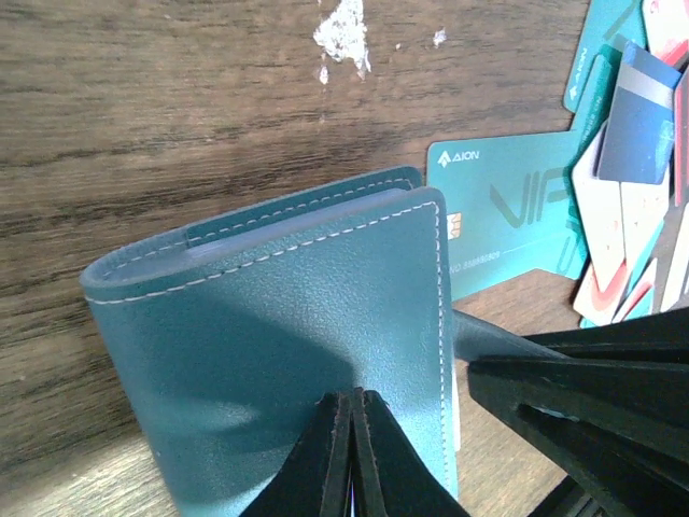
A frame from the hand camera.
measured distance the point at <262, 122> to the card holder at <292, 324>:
4.3 centimetres
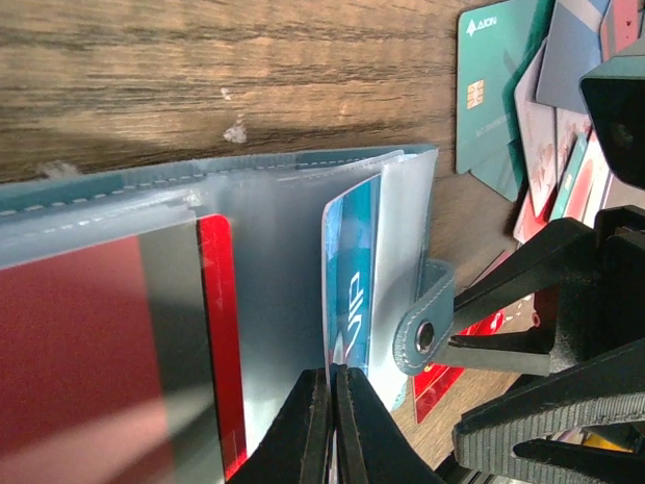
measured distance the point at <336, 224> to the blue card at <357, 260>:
1.3 centimetres
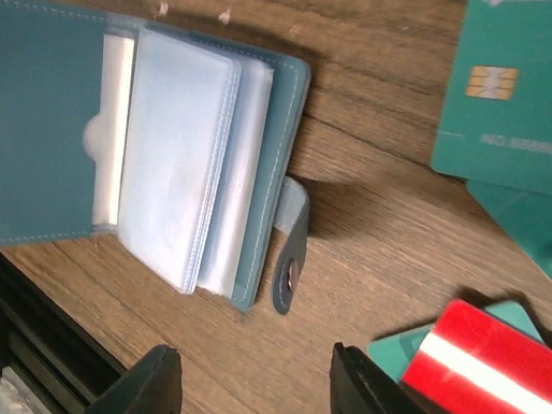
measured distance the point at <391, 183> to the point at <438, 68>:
3.7 centimetres
